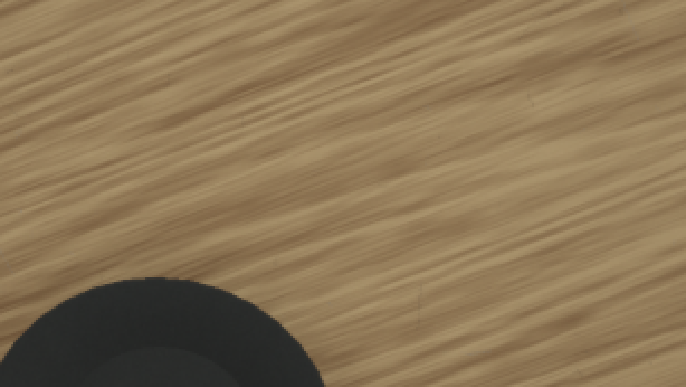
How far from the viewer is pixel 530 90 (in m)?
0.351

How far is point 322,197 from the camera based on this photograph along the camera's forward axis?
1.129 feet

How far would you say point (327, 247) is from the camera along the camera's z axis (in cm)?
34.7

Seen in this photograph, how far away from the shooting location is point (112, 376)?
337 mm

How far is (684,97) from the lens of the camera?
36.0 centimetres

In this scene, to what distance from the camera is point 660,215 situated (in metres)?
0.366

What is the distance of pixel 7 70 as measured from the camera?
1.047 feet

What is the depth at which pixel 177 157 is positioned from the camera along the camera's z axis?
333 mm
